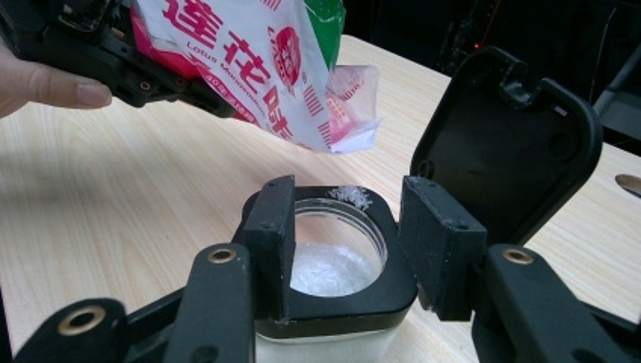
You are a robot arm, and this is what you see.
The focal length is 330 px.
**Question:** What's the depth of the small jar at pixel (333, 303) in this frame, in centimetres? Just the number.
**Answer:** 12.3

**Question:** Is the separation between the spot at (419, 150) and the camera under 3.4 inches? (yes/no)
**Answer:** No.

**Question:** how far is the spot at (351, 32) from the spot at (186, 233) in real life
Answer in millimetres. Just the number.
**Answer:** 1484

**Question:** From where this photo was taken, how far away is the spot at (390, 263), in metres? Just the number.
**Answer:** 0.140

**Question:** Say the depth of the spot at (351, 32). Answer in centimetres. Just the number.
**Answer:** 151.6

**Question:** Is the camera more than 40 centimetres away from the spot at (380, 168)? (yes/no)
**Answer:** No.

